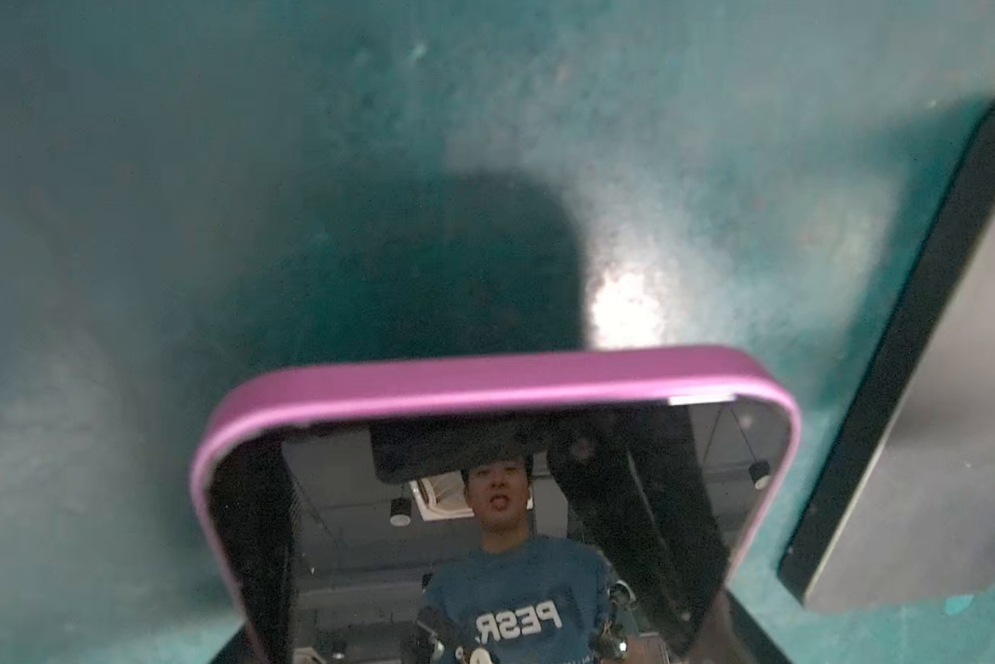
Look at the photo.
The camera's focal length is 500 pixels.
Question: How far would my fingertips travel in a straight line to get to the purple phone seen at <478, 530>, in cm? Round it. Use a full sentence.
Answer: The straight-line distance between the gripper tips and the purple phone seen at <478, 530> is 4 cm.

